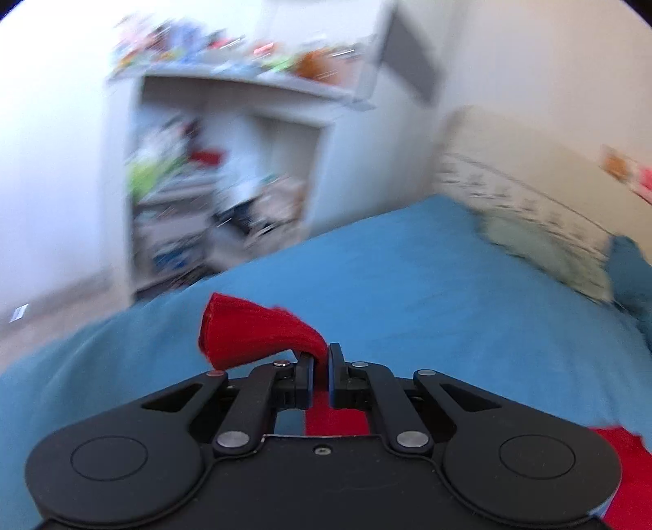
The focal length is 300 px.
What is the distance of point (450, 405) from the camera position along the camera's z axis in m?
0.073

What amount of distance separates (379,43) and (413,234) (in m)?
0.607

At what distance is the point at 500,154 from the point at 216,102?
50.96 inches

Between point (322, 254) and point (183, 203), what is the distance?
55.5 centimetres

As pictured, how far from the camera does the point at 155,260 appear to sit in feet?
2.656

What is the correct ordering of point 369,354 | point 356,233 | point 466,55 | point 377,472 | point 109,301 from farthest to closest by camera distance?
point 466,55
point 109,301
point 356,233
point 369,354
point 377,472

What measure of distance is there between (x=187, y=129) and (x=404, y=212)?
29.31 inches

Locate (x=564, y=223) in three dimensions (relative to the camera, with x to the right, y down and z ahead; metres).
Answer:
(1.170, -0.288, 1.092)

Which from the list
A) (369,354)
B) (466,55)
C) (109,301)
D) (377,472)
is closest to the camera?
(377,472)

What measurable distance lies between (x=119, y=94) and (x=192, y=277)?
0.625 meters

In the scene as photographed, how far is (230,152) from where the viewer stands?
0.877 metres

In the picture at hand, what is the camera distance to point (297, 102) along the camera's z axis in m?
0.712

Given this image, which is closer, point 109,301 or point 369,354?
point 369,354

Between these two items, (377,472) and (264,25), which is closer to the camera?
(377,472)

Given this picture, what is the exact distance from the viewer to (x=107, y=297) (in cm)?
75.6

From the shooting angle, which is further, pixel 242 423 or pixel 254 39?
pixel 254 39

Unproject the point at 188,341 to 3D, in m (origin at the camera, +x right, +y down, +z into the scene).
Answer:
(-0.131, 0.057, 0.272)

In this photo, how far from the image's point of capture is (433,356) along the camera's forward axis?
355 millimetres

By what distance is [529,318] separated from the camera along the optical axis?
534 millimetres

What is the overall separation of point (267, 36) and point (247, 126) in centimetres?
39.3

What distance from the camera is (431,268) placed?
1.884 ft

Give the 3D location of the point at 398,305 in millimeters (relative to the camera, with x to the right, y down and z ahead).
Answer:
(110, 32, 431)

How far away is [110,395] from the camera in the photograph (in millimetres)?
191
